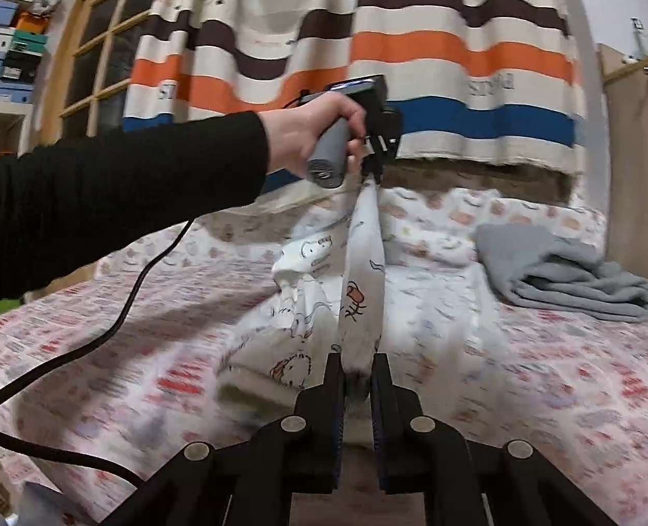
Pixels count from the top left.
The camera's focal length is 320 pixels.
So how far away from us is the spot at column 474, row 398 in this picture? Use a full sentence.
From where the picture was taken, the spot at column 474, row 398 is about 6.6 inches away.
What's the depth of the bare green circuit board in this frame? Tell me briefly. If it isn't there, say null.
null
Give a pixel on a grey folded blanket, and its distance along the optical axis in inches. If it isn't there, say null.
column 572, row 272, 12.8 inches
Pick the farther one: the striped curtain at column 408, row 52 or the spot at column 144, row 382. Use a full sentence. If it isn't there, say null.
In terms of distance to the camera, between the striped curtain at column 408, row 52 and the spot at column 144, row 382 the larger belongs to the striped curtain at column 408, row 52.
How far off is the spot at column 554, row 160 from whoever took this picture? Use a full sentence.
The z-distance from the camera to the spot at column 554, row 160 is 17.4 inches.
